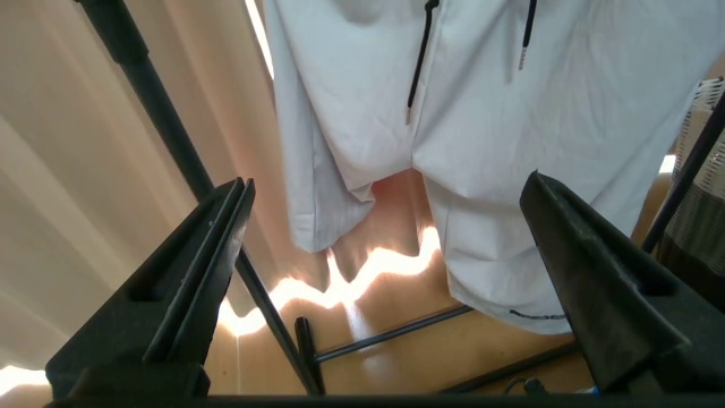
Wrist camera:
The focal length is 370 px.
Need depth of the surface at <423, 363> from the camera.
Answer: 0.821 metres
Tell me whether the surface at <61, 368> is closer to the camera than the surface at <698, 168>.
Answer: yes
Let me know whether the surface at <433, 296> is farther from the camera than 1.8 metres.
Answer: no
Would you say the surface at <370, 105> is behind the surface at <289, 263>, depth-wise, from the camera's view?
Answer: no
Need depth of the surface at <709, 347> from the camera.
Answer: 0.104 metres
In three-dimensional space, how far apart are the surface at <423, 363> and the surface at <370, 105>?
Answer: 0.630 metres
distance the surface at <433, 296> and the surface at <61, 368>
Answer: 0.897 metres
